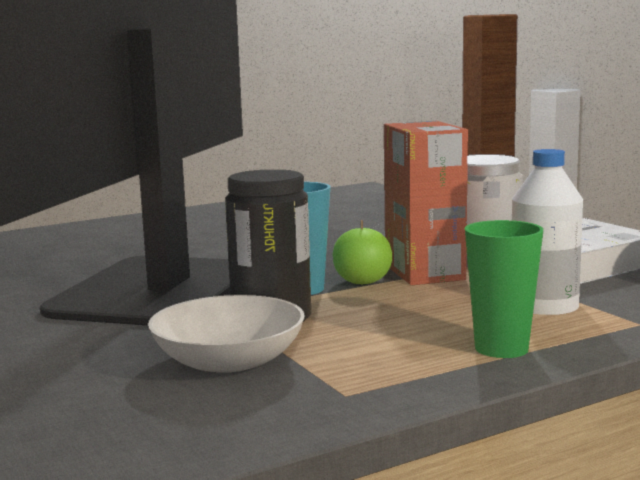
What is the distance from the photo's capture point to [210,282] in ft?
3.301

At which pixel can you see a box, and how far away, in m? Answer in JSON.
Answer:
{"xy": [426, 200], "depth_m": 0.988}

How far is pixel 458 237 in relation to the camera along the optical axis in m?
1.006

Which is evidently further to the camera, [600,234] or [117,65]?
[600,234]

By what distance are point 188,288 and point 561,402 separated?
421 millimetres

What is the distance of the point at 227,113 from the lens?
3.900 ft

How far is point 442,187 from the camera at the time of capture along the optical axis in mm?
989

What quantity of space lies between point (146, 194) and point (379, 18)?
2667mm

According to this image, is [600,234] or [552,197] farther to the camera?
[600,234]

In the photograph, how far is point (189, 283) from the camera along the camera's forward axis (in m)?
1.005

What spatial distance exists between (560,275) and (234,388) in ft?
1.128

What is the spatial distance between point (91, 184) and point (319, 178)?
2.804 m

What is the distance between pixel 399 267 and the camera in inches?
40.85

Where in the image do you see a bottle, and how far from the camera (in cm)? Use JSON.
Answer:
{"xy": [561, 233], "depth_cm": 87.9}

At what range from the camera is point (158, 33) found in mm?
930

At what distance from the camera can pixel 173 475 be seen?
1.983 feet

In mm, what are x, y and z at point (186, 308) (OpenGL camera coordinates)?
(-121, -62, -841)

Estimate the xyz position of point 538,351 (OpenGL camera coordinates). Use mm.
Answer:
(190, -97, -804)

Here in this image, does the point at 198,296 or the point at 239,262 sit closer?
the point at 239,262
